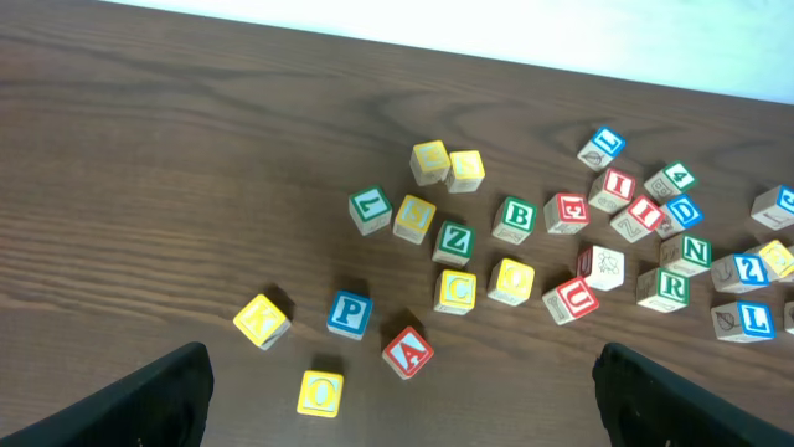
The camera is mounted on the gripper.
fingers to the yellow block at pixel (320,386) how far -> ~23.1 cm
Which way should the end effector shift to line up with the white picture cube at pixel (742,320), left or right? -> right
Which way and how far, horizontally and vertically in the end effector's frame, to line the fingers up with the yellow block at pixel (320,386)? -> 5.9 cm left, 17.0 cm down
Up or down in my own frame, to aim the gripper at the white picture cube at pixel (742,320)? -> down
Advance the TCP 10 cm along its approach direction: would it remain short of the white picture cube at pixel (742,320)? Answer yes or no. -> yes
